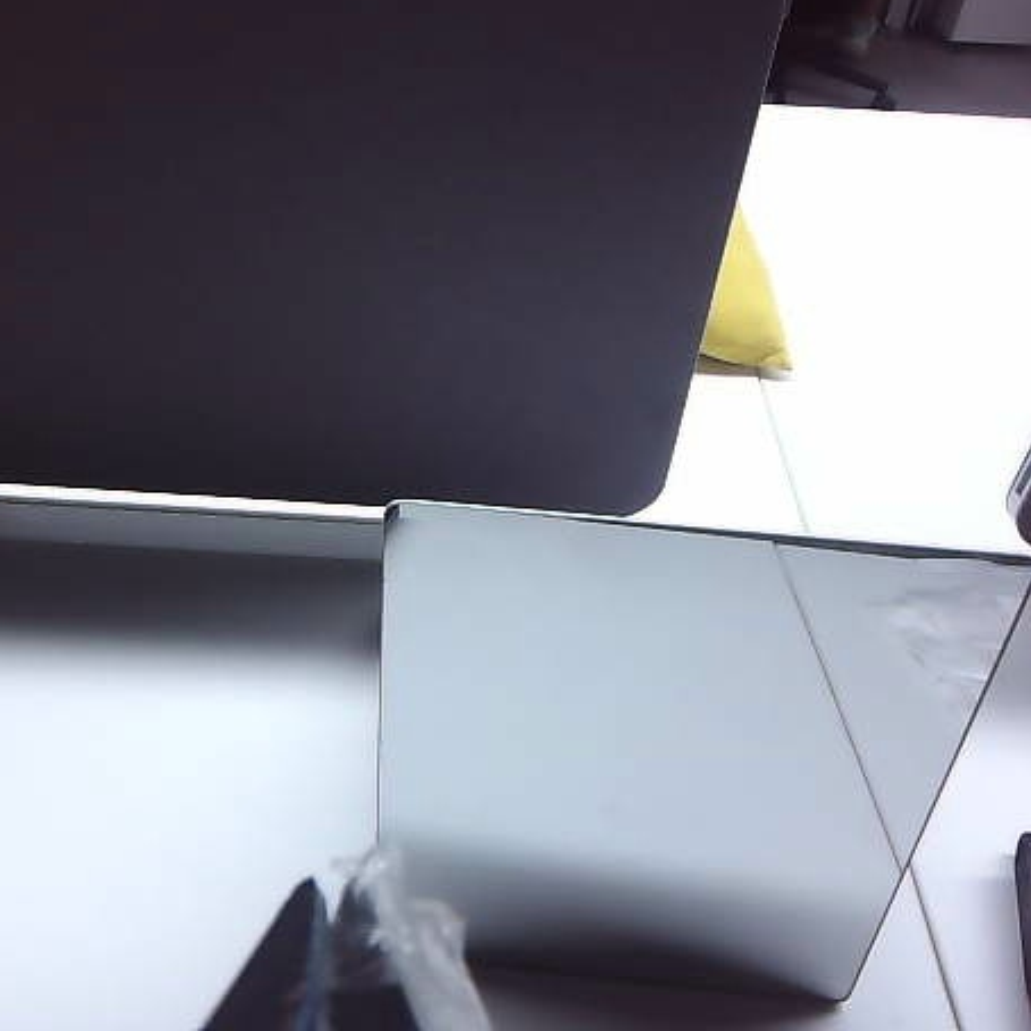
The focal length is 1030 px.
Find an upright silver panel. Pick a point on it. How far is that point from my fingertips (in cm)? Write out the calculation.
Where the fingertips would meet: at (332, 884), depth ≈ 9.6 cm
Upright silver panel: at (618, 736), depth ≈ 35.1 cm
Forward = object depth - fingertip depth = 35.1 - 9.6 = 25.5 cm
Right of the fingertips ≈ 7.3 cm
Down from the fingertips ≈ 4.9 cm
Total distance = √(forward² + right² + down²) = √(25.5² + 7.3² + 4.9²) = 27.0 cm
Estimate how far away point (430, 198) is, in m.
0.474
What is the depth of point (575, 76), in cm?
43.1
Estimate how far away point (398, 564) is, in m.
0.320
